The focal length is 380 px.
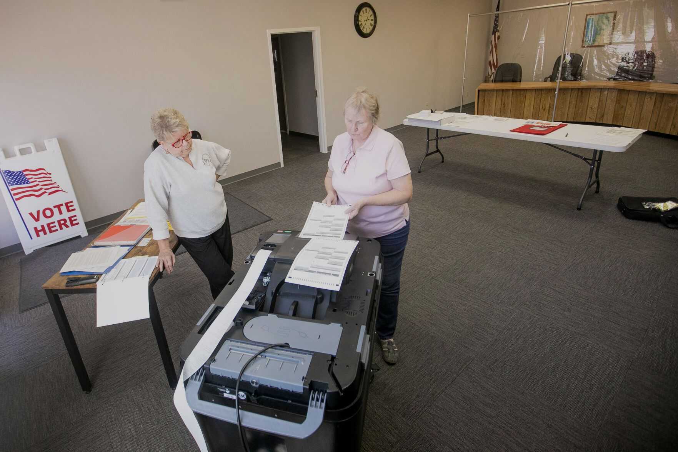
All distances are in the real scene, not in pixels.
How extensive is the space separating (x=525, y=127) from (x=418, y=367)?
301 centimetres

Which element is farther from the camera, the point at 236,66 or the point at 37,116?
the point at 236,66

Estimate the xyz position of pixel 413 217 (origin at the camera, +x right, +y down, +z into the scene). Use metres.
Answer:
(0.72, -0.09, 3.65)

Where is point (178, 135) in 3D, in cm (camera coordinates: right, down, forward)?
(-71, -40, 166)

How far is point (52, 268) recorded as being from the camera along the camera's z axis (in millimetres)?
3176

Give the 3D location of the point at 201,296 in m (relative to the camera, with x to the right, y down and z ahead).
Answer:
(-0.98, 0.50, 2.67)

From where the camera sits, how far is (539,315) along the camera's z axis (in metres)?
2.32

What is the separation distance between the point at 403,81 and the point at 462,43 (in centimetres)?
198

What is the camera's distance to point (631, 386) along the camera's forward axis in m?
1.84

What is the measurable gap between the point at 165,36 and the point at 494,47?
21.2ft

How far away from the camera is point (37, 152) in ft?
11.0

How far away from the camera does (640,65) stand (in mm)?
5566

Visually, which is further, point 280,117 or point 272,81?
point 280,117

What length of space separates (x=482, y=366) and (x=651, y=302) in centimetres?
130

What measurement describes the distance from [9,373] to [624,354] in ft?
11.2

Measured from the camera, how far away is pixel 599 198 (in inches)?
150

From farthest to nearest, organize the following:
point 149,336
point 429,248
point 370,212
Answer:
point 429,248
point 149,336
point 370,212

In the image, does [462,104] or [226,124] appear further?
[462,104]

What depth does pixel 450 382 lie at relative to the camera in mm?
1908

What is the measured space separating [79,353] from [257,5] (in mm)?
4181

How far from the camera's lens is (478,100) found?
275 inches

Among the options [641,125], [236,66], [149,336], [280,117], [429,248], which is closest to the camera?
[149,336]

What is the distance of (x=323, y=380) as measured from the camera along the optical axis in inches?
33.1
